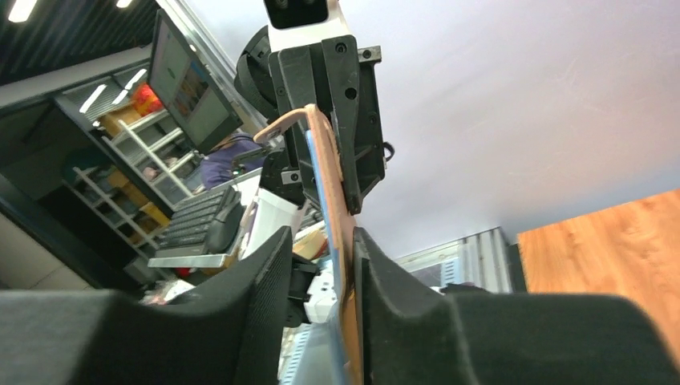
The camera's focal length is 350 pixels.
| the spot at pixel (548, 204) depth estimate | 665mm |
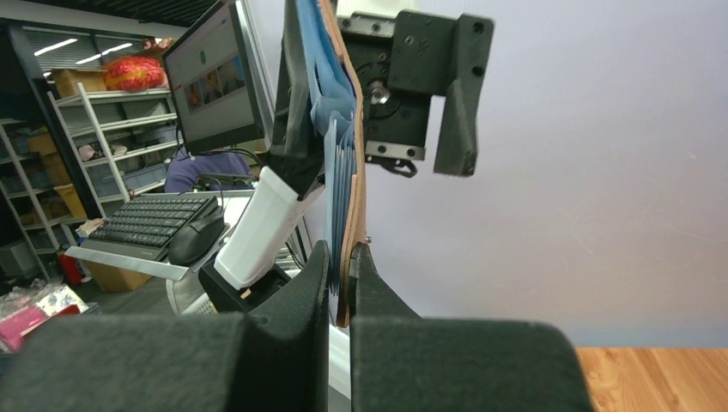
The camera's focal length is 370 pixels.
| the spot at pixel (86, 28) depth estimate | 3948mm |
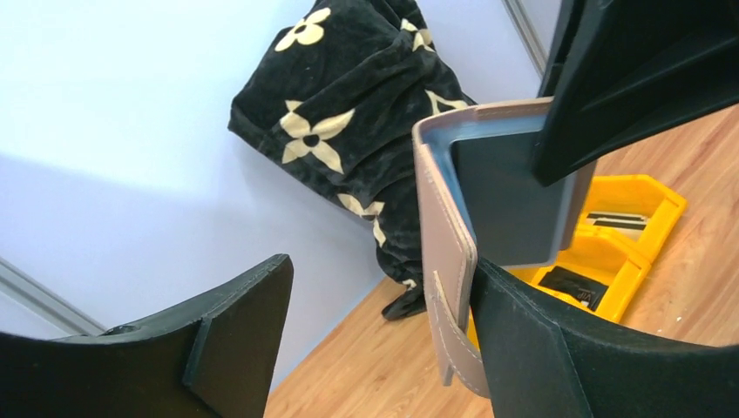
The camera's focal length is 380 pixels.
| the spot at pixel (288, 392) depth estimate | 826mm |
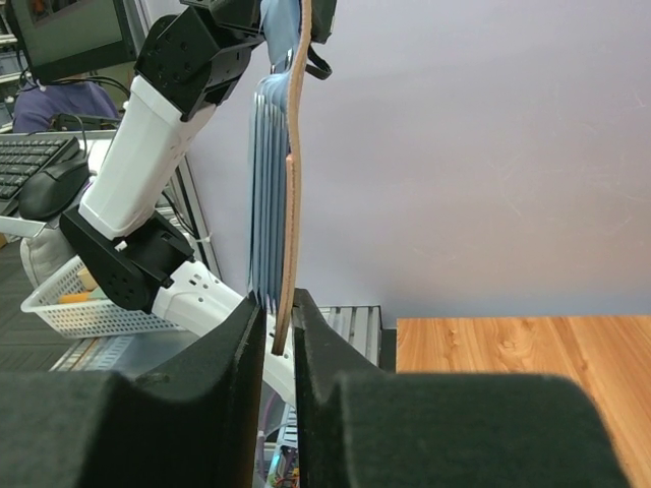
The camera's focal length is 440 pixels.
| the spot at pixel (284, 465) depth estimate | 549mm |
